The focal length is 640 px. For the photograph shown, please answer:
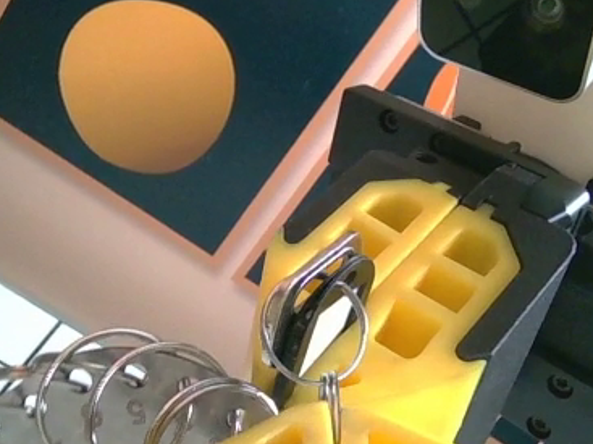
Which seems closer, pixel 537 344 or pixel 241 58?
pixel 537 344

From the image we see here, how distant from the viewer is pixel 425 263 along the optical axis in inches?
5.06

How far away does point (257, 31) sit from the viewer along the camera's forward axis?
632mm

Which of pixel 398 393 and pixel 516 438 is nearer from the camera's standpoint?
pixel 398 393

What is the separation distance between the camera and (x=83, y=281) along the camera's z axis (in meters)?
0.72

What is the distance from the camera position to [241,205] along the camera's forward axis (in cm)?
69.1

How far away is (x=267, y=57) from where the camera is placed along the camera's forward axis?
0.64 meters

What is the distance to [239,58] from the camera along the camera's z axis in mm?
641

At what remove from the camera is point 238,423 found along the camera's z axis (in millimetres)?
111

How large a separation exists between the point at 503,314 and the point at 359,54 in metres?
0.55

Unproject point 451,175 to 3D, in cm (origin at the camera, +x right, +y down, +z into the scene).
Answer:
(3.7, -1.1, 15.0)

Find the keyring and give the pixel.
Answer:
(364, 317)

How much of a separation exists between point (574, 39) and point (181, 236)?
60.8 centimetres

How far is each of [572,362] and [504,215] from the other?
0.05 m

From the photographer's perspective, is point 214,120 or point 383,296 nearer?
point 383,296

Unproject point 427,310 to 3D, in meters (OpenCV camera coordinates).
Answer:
(0.025, 0.017, 0.122)

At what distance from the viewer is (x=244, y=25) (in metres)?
0.63

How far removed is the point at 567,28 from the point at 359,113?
64mm
